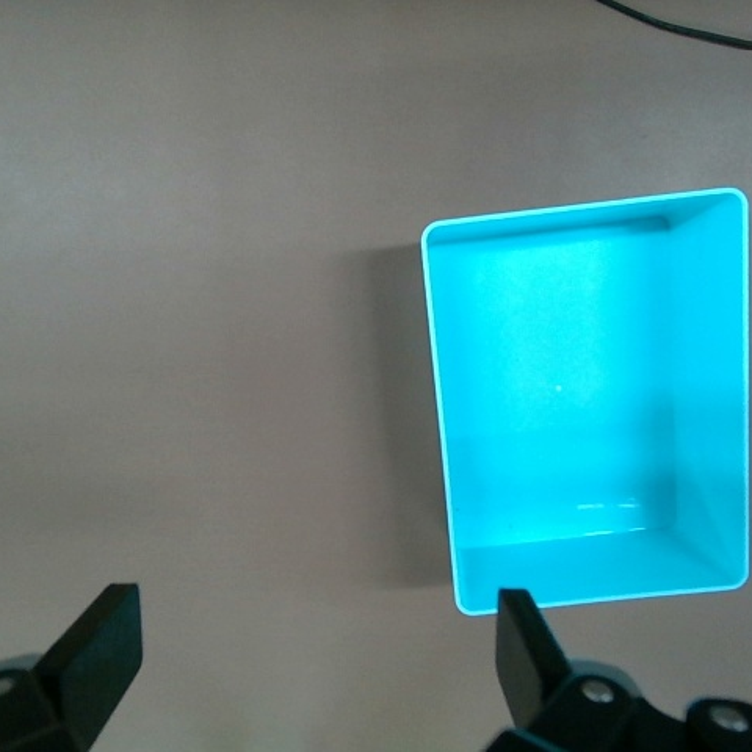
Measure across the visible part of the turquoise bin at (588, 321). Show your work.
Real size ≈ 25.1 cm
Edge pixels: (439, 416), (748, 387)
Apparent size = sqrt((748 - 439)^2 + (416 - 387)^2) = 310 px
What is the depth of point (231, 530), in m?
0.590
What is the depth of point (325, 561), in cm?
59.3
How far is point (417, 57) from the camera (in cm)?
51.6
